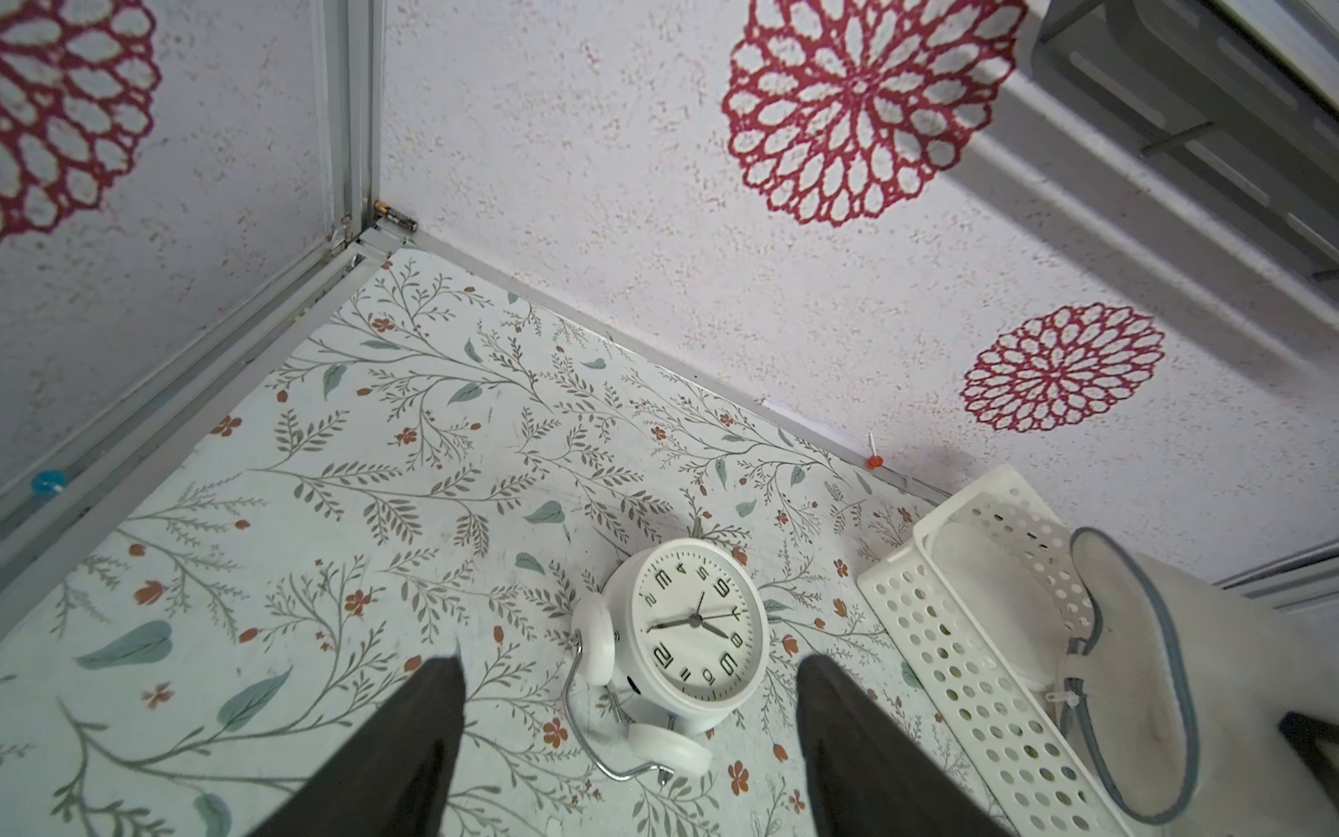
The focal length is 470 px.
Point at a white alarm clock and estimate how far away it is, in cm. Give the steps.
Position in the image: (671, 629)
Endpoints: (577, 656), (766, 661)
Apparent span = sqrt((766 - 577)**2 + (661 - 656)**2) = 189 px
Physical span ~ 12.5 cm
Distance from the camera = focal length * physical span / apparent span = 470 * 12.5 / 189 = 31.1 cm
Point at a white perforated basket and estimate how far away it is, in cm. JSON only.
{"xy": [1034, 774], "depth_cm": 35.9}
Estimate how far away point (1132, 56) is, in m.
0.257
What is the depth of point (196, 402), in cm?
31.5
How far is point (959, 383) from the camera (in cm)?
52.4
